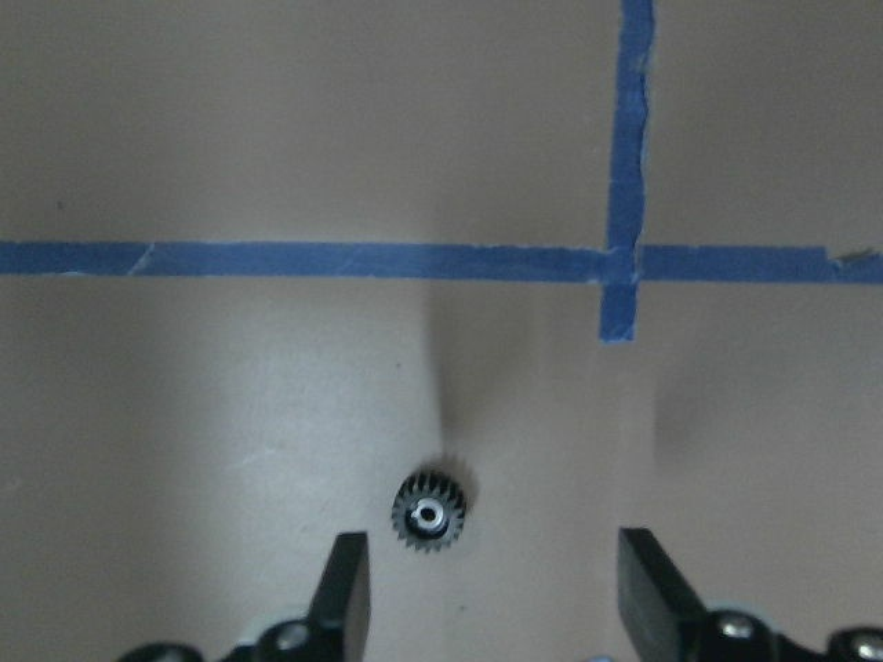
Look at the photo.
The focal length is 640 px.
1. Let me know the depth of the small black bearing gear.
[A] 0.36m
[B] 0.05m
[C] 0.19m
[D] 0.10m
C
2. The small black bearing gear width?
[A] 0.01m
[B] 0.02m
B
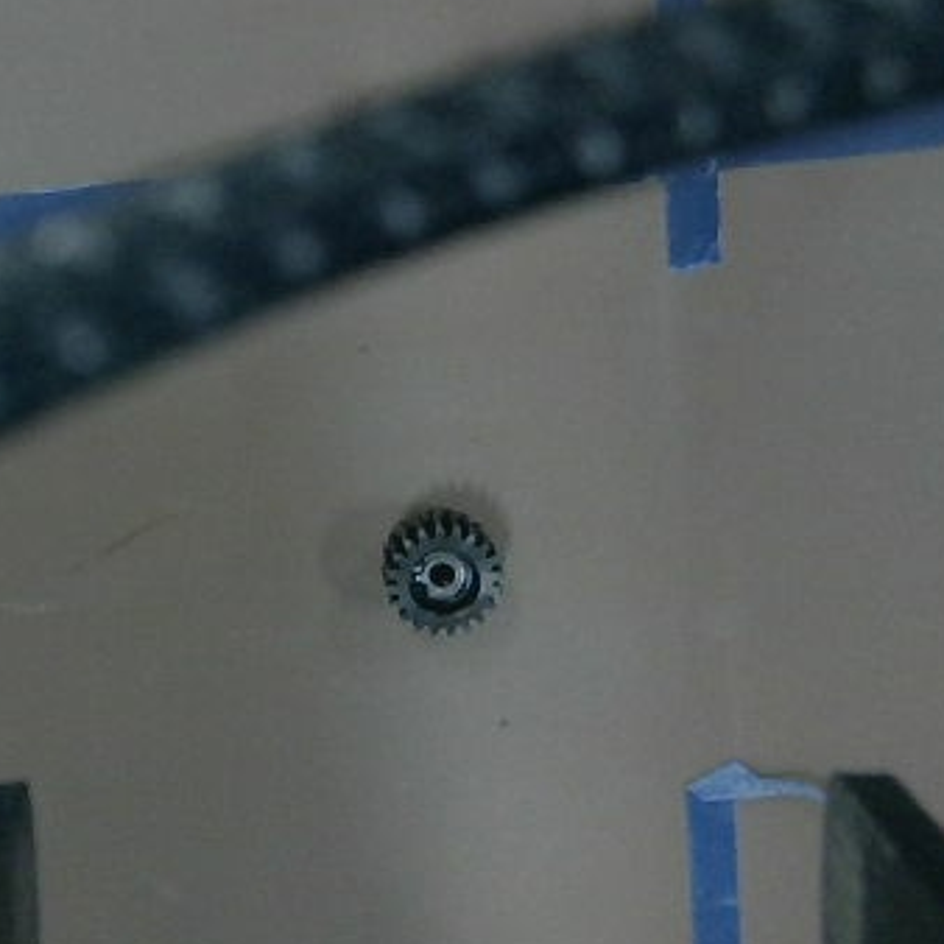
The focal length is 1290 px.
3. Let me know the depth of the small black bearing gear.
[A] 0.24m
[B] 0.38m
A
